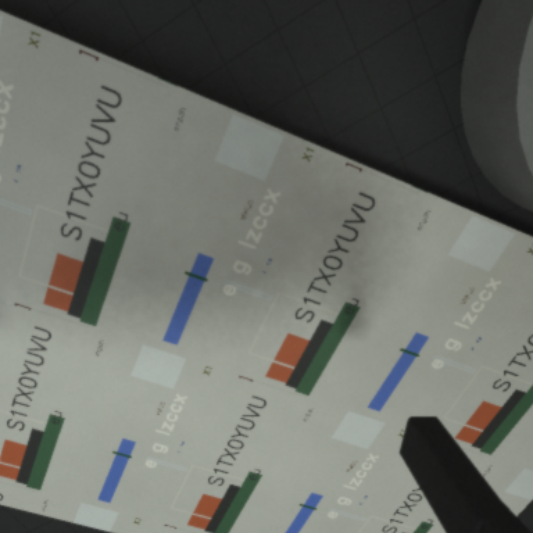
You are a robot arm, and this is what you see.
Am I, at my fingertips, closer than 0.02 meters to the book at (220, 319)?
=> No.
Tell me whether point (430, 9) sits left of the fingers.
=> No.
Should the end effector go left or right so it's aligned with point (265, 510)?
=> Right.
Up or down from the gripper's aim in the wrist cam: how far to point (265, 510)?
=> 0.078 meters down.
